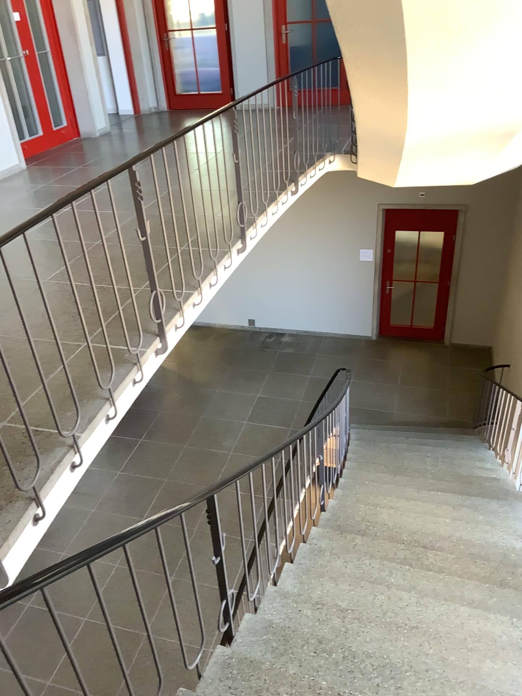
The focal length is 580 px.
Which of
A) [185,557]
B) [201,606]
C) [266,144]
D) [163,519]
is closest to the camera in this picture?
[163,519]

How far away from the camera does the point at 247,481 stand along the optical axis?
2.62 meters

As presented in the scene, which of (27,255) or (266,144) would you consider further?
(266,144)

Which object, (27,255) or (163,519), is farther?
(27,255)

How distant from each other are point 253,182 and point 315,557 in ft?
9.10

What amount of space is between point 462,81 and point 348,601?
2840 mm

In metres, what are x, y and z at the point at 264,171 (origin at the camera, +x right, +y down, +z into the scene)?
(0.03, -1.35, 4.62)

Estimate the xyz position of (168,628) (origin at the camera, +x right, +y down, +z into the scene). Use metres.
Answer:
(-0.32, 1.01, 2.02)

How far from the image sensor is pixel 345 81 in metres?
3.51

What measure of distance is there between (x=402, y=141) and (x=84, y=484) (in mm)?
3161

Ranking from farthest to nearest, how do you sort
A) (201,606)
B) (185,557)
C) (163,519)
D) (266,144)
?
(266,144)
(201,606)
(185,557)
(163,519)

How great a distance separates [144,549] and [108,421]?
0.96 meters

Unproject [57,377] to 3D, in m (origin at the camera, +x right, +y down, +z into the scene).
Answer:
(-0.88, 0.16, 2.52)

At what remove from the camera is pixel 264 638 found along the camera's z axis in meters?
2.58

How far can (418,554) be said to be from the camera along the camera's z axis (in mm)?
3713

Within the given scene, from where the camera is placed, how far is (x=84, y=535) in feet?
7.43

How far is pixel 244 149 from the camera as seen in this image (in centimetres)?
437

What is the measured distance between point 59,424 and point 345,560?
2009 millimetres

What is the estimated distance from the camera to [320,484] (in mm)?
4156

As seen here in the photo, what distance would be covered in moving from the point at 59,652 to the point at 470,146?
408 centimetres

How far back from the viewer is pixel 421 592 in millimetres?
3211

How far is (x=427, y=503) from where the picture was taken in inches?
183
